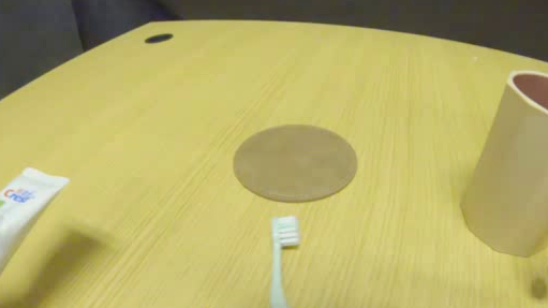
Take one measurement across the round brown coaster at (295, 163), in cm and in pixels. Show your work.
Actual size ≈ 9.3 cm
Opposite edges: (233, 163), (357, 163)
Size in the image = 357 - 233 = 124 px
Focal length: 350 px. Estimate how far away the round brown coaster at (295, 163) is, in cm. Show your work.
Distance from the camera = focal length × actual size / size in the image = 350 × 9.3 / 124 = 26.3 cm
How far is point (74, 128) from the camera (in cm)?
33.8
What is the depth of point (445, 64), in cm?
40.6
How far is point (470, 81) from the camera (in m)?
0.36
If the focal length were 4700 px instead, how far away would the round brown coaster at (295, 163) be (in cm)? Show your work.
Distance from the camera = focal length × actual size / size in the image = 4700 × 9.3 / 124 = 352.5 cm
